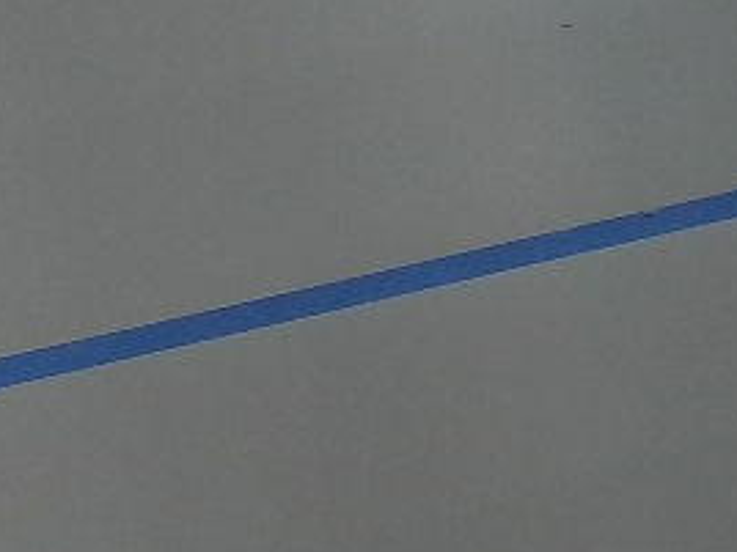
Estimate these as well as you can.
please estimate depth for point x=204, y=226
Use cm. 44.4 centimeters
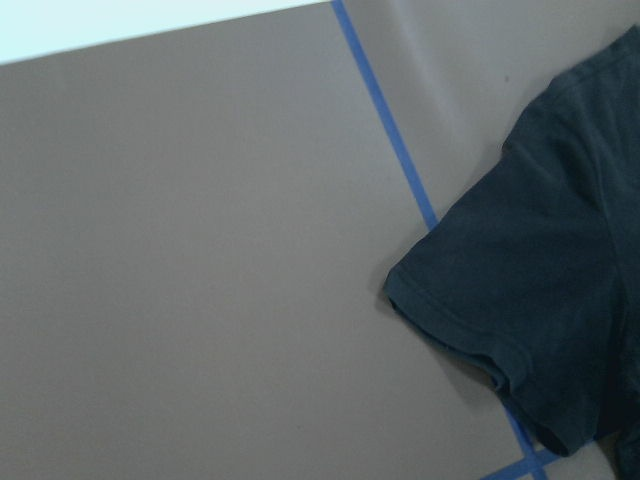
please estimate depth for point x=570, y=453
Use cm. 30.4 centimeters
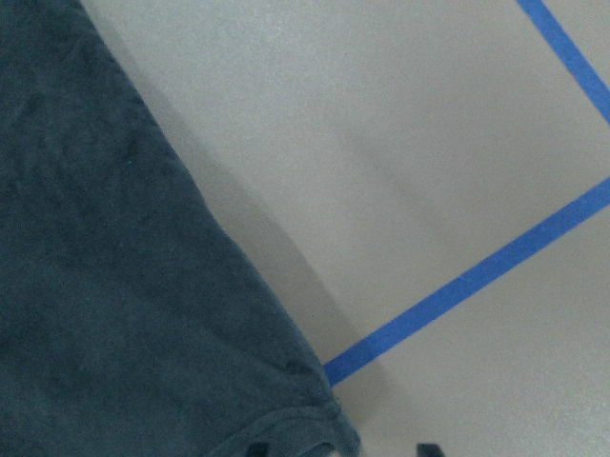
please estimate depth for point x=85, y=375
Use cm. 19.3 centimeters
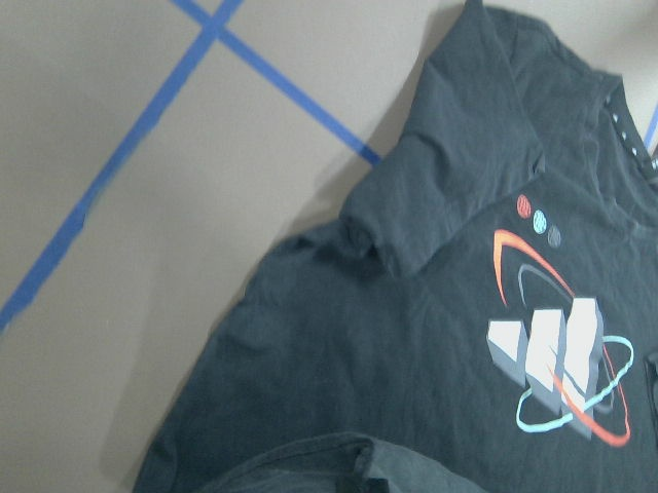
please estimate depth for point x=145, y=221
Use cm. 28.3 centimeters
